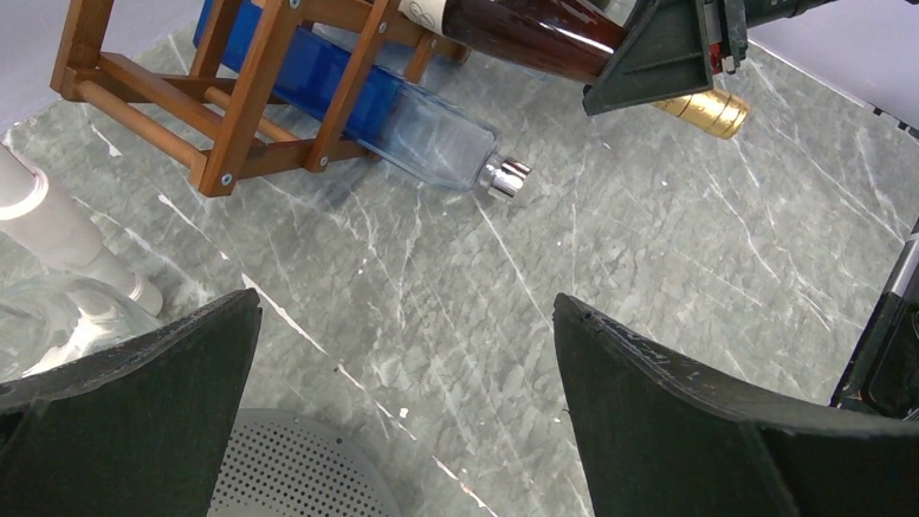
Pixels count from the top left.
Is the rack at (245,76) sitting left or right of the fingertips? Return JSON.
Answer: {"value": "left"}
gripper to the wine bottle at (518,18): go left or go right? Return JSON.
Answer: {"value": "right"}
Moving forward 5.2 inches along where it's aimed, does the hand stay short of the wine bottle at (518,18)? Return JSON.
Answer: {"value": true}
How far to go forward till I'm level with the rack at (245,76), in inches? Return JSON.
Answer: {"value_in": 6.0}
